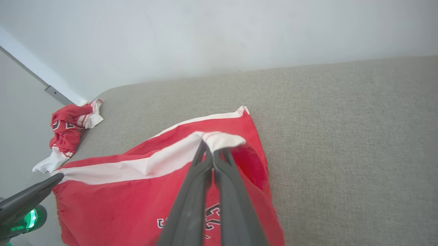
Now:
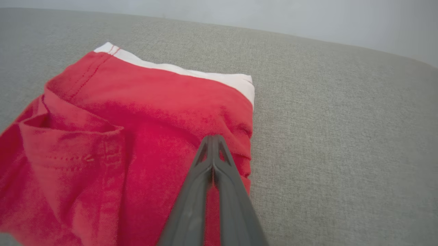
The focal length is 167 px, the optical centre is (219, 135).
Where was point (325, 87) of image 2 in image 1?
[336, 109]
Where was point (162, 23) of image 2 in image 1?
[214, 82]
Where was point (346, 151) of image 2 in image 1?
[349, 158]
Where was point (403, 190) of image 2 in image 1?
[402, 184]
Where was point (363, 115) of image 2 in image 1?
[369, 128]
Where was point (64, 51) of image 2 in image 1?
[162, 113]
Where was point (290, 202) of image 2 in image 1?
[302, 194]
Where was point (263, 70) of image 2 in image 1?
[285, 105]
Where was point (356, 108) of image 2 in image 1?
[363, 122]
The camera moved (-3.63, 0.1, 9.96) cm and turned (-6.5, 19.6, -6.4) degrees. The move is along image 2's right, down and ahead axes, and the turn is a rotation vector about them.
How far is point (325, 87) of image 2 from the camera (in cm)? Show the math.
Same point in image 1: (336, 109)
Lens distortion: small
Corrected for the turn = (336, 109) rotated by (6.5, -19.6, 6.4) degrees = (269, 103)
Parallax in x = 269 - 325 = -56 px
Pixels from centre = 269 - 219 = 50 px
Depth = (focal length * move right - pixels from centre * move ahead) / parallax = (167 * (-3.63) - 50 * 9.96) / (-56) = (-606.21 - 498) / (-56) = -1104.21 / (-56) = 19.7 cm
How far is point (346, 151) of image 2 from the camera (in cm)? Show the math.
Same point in image 1: (349, 158)
Lens distortion: small
Corrected for the turn = (349, 158) rotated by (6.5, -19.6, 6.4) degrees = (272, 146)
Parallax in x = 272 - 346 = -74 px
Pixels from centre = 272 - 219 = 53 px
Depth = (focal length * move right - pixels from centre * move ahead) / parallax = (167 * (-3.63) - 53 * 9.96) / (-74) = (-606.21 - 527.88) / (-74) = -1134.09 / (-74) = 15.3 cm
